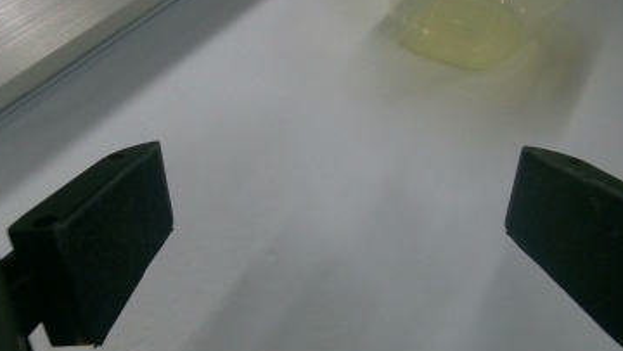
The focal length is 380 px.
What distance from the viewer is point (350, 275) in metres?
0.14

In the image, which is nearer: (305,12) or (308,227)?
(308,227)

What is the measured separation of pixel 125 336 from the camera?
0.13m

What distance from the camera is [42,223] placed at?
0.07 metres

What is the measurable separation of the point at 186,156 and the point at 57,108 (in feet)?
0.24

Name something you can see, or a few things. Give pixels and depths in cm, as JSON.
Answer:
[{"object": "tub", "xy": [483, 6], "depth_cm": 21.7}]

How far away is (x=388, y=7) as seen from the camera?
21.8 centimetres

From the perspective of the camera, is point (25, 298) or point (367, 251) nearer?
point (25, 298)

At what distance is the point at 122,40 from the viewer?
204 millimetres

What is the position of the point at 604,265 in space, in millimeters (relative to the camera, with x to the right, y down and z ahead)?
(52, 16, 66)

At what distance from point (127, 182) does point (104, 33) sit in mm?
151

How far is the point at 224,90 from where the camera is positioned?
7.30 inches

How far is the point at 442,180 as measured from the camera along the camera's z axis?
157mm

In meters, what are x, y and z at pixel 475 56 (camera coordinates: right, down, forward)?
(0.086, -0.063, 0.196)

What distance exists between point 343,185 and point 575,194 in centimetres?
9.3

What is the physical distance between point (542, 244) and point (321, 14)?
7.03 inches

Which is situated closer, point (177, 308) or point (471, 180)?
point (177, 308)

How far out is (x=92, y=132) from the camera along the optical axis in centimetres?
17.3
